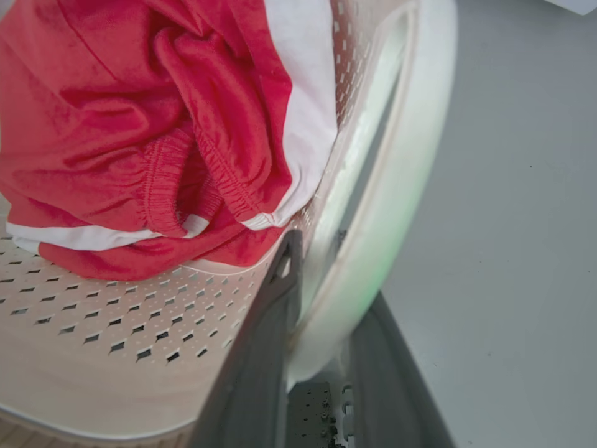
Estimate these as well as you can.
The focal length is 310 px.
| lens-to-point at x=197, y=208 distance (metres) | 0.220 |
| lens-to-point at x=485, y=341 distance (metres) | 0.372 |
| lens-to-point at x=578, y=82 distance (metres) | 0.389 |
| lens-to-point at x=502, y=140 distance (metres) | 0.385 |
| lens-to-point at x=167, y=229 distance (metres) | 0.202 |
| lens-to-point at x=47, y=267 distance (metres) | 0.208 |
